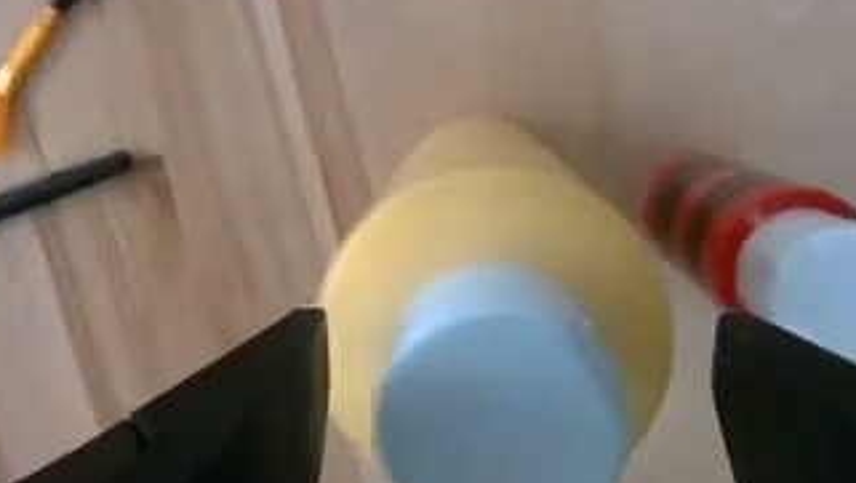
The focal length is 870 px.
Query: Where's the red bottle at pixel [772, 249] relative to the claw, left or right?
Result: right
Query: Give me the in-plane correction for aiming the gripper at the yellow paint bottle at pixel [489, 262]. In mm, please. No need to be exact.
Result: left: 4, up: 12
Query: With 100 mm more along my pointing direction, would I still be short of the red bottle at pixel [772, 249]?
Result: no
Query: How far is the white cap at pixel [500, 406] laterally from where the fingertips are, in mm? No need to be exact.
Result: left: 4
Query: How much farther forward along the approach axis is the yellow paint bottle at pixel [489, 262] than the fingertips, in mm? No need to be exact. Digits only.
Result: 6
